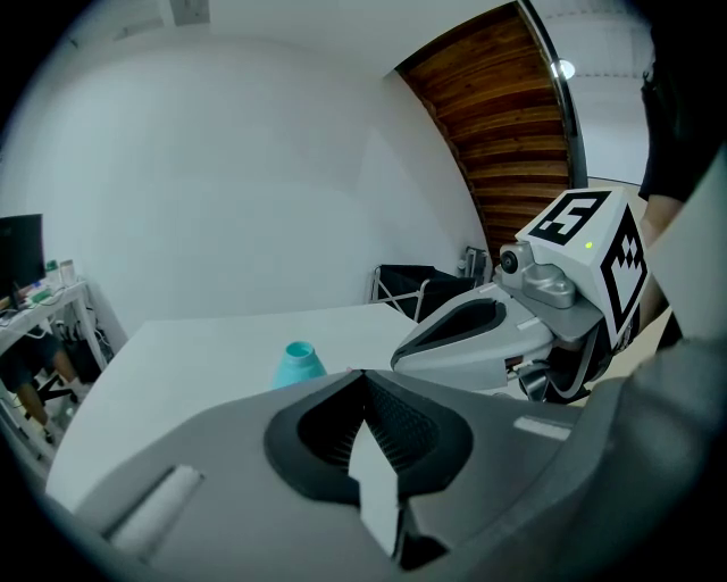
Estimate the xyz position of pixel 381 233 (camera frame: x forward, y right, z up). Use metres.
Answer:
(1.321, 0.137, 0.440)

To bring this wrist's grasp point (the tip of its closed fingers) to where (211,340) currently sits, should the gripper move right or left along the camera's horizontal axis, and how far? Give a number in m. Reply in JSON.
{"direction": "left", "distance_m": 0.346}

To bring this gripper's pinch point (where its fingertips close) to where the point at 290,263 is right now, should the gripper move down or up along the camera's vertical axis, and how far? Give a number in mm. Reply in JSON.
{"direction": "up", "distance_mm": 218}

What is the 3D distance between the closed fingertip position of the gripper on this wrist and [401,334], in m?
0.350

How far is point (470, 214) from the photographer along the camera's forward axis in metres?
1.915

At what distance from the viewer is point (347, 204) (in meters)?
1.111

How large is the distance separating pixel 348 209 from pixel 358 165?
0.336 m

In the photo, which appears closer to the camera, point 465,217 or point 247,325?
point 247,325

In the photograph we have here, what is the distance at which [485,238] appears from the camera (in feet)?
7.546

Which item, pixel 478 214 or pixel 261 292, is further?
pixel 478 214

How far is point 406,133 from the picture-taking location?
113.8cm

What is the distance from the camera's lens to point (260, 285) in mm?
992

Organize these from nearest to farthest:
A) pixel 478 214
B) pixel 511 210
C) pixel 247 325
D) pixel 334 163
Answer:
pixel 247 325 → pixel 334 163 → pixel 511 210 → pixel 478 214

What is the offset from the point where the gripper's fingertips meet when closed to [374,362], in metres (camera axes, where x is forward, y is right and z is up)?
(0.217, 0.013, -0.094)

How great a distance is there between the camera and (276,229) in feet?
3.082

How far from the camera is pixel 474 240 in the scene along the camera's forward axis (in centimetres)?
212.0

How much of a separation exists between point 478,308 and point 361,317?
0.416m

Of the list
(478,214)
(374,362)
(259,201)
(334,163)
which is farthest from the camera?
(478,214)

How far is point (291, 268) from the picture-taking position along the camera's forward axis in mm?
1060

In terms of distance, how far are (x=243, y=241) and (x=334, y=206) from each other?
61.5cm

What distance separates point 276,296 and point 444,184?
1879mm

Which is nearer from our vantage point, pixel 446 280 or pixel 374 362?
pixel 374 362

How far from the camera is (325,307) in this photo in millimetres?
1261

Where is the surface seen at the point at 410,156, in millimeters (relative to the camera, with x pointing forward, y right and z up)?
(1230, 403, 1143)

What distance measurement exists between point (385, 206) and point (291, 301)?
101.1 cm

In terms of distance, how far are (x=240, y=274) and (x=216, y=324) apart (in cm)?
69.5

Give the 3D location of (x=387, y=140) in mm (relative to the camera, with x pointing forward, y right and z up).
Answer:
(1089, 189, 1168)
